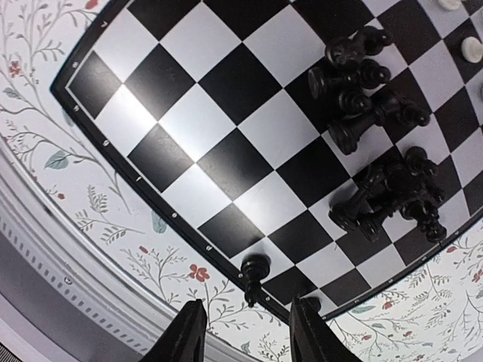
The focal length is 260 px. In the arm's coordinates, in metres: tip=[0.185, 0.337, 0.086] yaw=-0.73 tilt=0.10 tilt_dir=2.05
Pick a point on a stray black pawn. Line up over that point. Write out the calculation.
Stray black pawn: at (255, 265)
Where the gripper would land: (255, 222)
Error right in the picture ≈ 0.001 m
Error up in the picture ≈ -0.029 m
Picture right, in the arm's axes = (cos(yaw), sin(yaw)) = (cos(-0.73), sin(-0.73)) = (0.745, -0.667)
Picture up, in the arm's axes = (-sin(yaw), cos(yaw)) = (0.667, 0.745)
Move = error right × picture right + error up × picture up = 0.001 × (0.745, -0.667) + (-0.029) × (0.667, 0.745) = (-0.019, -0.022) m
Target = tip + move = (0.185, 0.337) + (-0.019, -0.022) = (0.166, 0.315) m
Distance to move = √((-0.019)² + (-0.022)²) = 0.029 m
Lined up before the move (within 0.02 m)? 0.029 ≥ 0.02, so no
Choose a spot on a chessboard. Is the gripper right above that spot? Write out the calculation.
Chessboard: at (189, 90)
Where the gripper would land: (255, 222)
Error right in the picture ≈ -0.035 m
Error up in the picture ≈ 0.078 m
Picture right, in the arm's axes = (cos(yaw), sin(yaw)) = (cos(-0.73), sin(-0.73)) = (0.745, -0.667)
Picture up, in the arm's axes = (-sin(yaw), cos(yaw)) = (0.667, 0.745)
Move = error right × picture right + error up × picture up = -0.035 × (0.745, -0.667) + 0.078 × (0.667, 0.745) = (0.026, 0.081) m
Target = tip + move = (0.185, 0.337) + (0.026, 0.081) = (0.211, 0.418) m
Distance to move = √(0.026² + 0.081²) = 0.085 m
Lined up (within 0.02 m)? 0.085 ≥ 0.02, so no
